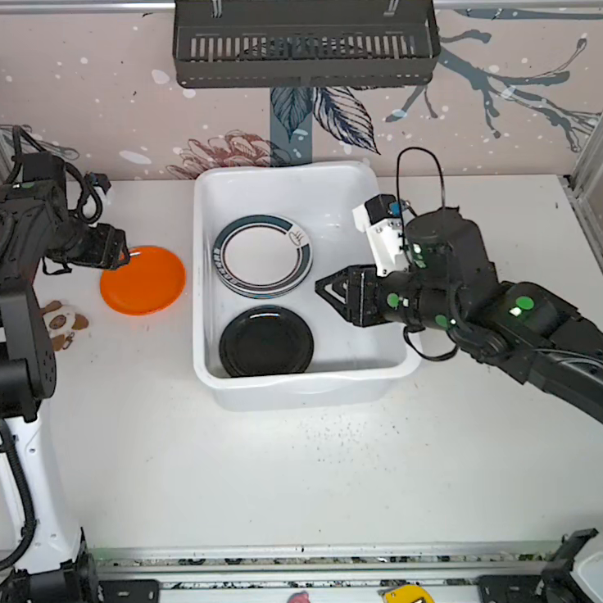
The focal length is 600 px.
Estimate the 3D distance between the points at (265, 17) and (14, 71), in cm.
47.2
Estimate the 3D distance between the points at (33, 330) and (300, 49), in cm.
71.2
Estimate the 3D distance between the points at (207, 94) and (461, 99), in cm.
48.3
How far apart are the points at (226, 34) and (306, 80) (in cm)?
16.2
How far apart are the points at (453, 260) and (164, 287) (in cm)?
61.7
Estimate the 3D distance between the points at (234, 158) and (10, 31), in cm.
46.9
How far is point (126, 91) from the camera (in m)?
1.116
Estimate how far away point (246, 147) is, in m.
1.220
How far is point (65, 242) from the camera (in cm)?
85.1
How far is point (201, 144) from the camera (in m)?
1.219
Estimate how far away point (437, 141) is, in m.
1.201
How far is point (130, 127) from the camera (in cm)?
117.4
